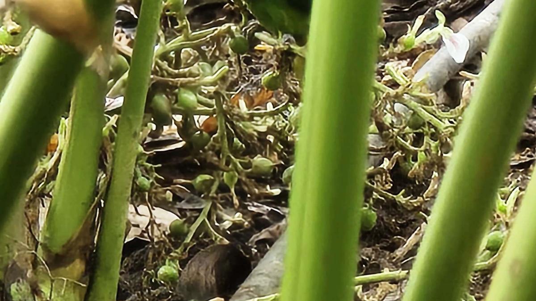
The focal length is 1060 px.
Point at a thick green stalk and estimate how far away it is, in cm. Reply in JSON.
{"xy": [77, 163], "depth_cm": 46.9}
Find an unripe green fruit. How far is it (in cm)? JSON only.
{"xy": [161, 109], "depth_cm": 55.0}
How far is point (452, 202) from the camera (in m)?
0.354
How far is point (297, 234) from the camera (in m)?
0.342
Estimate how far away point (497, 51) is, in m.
0.353
